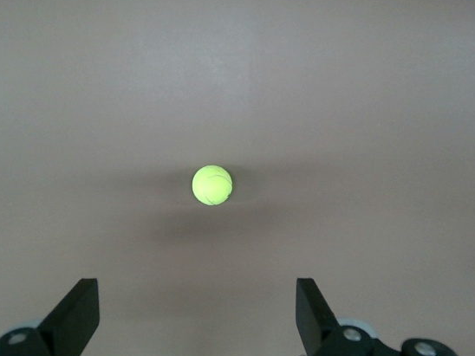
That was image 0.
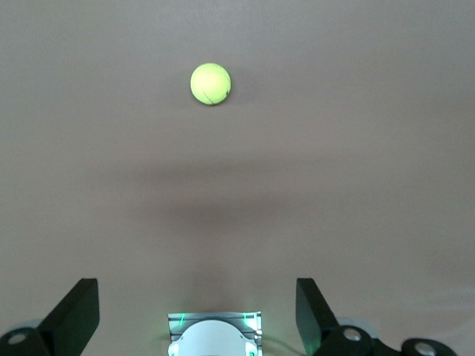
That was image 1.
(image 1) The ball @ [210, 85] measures 0.066 m across.
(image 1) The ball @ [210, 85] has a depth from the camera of 0.531 m.
